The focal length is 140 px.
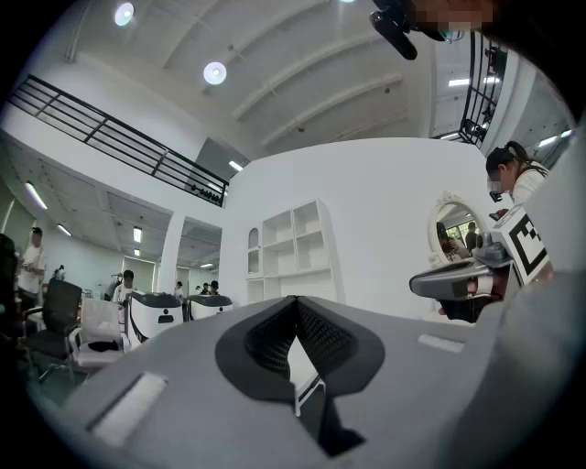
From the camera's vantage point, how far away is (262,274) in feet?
4.335

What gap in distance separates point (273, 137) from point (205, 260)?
531.5 centimetres

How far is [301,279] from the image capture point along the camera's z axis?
53.69 inches

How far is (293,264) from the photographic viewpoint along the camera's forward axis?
1.452m

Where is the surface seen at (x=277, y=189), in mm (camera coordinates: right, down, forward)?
(-263, -620, 1915)

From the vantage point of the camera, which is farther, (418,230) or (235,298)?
(235,298)

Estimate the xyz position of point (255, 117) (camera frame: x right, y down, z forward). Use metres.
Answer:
(-1.294, -3.604, 3.505)

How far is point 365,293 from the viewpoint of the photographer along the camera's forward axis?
100.1 centimetres

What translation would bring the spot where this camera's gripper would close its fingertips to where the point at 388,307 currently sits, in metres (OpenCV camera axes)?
(0.707, 0.529, 0.766)

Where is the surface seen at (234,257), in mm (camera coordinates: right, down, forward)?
(-950, 396, 2014)

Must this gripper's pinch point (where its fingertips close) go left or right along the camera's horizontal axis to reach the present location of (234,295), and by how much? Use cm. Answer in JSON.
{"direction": "left", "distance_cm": 89.6}

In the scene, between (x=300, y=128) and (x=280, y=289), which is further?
(x=300, y=128)

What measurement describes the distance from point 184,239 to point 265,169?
285.2cm

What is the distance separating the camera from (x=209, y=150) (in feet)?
10.522

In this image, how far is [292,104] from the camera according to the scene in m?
3.264

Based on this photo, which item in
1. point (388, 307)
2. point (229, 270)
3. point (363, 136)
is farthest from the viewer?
point (363, 136)

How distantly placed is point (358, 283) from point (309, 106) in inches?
191.21

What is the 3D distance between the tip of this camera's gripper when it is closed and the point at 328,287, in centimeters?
121.5

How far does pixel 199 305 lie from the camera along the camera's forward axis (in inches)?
50.23

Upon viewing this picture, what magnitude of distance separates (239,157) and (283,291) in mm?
3956

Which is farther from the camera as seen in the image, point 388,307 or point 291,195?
point 291,195

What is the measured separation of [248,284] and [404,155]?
215.2 centimetres

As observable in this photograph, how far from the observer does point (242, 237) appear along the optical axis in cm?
204.4

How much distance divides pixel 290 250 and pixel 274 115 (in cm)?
438.7

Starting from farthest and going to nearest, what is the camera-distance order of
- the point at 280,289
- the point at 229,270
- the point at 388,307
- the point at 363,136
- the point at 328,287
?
1. the point at 363,136
2. the point at 229,270
3. the point at 280,289
4. the point at 328,287
5. the point at 388,307

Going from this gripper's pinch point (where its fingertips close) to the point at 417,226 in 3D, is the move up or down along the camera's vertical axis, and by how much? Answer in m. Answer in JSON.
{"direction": "up", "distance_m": 0.099}

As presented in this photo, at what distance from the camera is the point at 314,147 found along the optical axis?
1779mm
